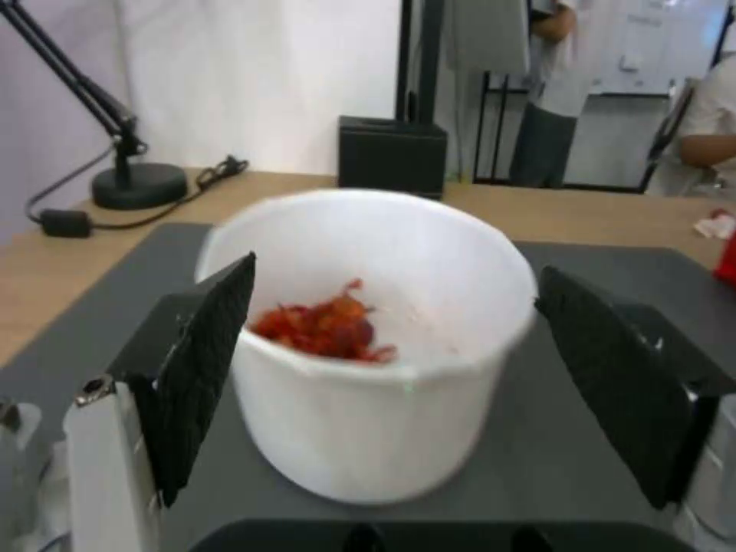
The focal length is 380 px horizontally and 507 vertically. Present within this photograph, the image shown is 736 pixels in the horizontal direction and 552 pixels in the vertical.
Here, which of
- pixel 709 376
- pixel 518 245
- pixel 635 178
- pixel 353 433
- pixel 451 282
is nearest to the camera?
pixel 709 376

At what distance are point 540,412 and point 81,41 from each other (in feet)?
2.877

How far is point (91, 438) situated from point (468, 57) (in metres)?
2.143

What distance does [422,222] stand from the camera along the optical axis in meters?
0.355

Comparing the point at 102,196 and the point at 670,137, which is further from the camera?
the point at 670,137

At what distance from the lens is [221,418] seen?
286 millimetres

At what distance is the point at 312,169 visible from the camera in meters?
0.808

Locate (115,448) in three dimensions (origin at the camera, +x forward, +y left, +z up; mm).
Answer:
(66, 45, -23)

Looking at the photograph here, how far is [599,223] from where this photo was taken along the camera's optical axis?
0.662 metres

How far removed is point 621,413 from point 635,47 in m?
3.558

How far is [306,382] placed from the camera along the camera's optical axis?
0.634 ft

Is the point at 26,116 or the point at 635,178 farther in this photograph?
the point at 635,178

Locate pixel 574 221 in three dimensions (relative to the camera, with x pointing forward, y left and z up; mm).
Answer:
(659, -370, 75)

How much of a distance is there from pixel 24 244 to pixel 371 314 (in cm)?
47.5

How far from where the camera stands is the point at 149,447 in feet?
0.262

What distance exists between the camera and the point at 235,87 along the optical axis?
0.756 m

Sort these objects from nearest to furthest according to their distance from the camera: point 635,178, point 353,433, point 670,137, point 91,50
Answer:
point 353,433 < point 91,50 < point 670,137 < point 635,178

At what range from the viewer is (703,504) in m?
0.071

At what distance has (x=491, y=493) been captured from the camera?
0.828ft

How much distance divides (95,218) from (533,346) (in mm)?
619

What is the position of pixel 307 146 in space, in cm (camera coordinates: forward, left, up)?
(79.5, 12.7, 21.0)

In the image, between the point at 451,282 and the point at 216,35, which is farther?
the point at 216,35

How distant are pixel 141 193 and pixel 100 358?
335 millimetres
